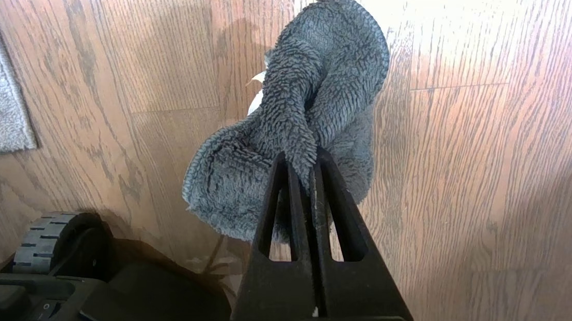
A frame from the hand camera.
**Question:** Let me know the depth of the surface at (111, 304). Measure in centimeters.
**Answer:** 36.1 cm

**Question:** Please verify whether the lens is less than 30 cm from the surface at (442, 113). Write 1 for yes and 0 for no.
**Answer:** 0

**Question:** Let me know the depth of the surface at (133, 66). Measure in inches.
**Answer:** 17.2 in

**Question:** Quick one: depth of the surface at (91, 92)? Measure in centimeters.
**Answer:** 44.9 cm

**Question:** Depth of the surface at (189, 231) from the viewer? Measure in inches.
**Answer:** 21.1 in

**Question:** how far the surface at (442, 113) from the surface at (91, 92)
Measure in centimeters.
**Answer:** 48.2 cm

